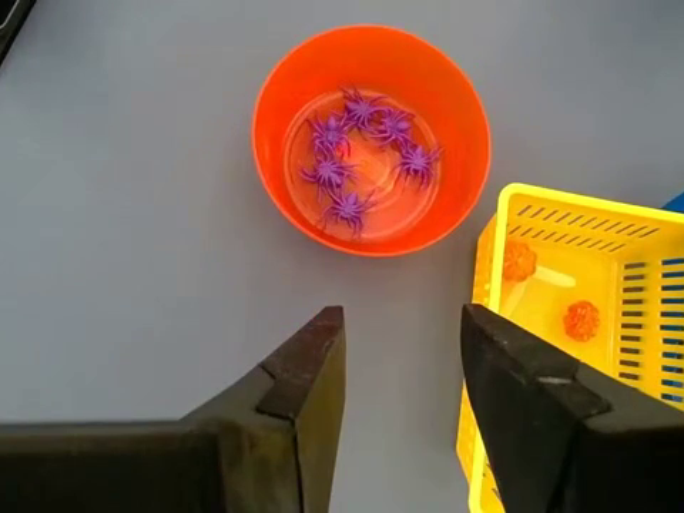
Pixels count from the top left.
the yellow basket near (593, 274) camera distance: 27.0 cm.
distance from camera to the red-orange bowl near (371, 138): 26.5 cm.
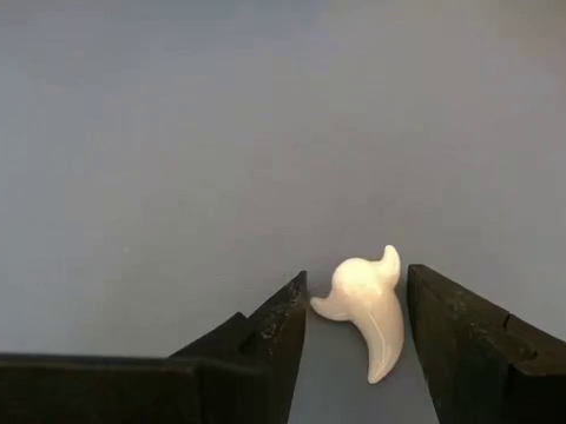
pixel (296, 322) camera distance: 8.3 cm.
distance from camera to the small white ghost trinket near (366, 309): 10.4 cm.
